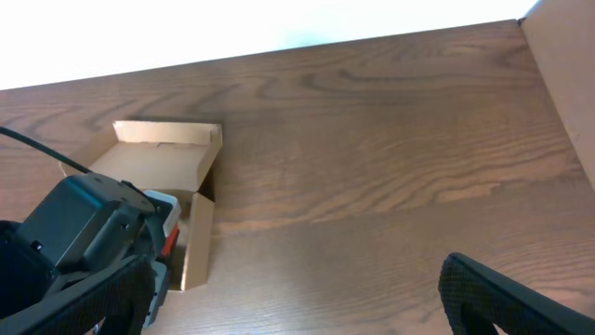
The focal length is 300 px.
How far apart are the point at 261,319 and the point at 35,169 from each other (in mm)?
494

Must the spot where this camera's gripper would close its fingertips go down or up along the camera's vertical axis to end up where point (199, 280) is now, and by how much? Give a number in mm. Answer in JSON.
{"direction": "down", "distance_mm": 140}

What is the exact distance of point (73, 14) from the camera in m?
0.464

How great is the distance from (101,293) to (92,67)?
0.656 m

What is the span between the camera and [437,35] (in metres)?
0.621

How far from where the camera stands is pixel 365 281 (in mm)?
489

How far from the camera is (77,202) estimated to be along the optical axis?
197mm

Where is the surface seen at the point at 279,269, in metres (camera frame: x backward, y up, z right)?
(-0.497, -0.170, -0.025)

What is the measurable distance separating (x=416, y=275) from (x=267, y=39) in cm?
50.3

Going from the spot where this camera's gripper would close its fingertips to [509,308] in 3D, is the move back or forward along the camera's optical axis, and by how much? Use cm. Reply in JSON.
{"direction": "back", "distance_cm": 3.0}

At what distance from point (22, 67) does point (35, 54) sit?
0.054 meters

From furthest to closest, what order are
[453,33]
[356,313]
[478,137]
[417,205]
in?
[453,33] → [478,137] → [417,205] → [356,313]

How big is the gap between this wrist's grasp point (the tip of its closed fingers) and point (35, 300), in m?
0.184

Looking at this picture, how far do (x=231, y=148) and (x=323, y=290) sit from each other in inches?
11.60

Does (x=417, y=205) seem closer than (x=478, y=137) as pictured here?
Yes

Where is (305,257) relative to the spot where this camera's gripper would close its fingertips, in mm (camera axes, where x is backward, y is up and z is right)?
(-407, -116, 18)

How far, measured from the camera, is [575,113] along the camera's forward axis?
0.537 meters

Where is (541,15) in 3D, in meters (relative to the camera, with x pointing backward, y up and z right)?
(-0.578, 0.292, 0.477)

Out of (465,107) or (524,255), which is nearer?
(524,255)

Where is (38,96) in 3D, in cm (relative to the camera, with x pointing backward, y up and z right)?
(-59.7, 14.0, -51.2)

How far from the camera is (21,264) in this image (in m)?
0.187

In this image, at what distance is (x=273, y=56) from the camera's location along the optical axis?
2.011 feet

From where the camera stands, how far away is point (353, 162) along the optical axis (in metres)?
0.547

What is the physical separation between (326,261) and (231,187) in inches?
8.18

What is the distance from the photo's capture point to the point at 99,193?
20.4cm

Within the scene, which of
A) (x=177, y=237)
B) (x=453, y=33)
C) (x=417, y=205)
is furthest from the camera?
(x=453, y=33)
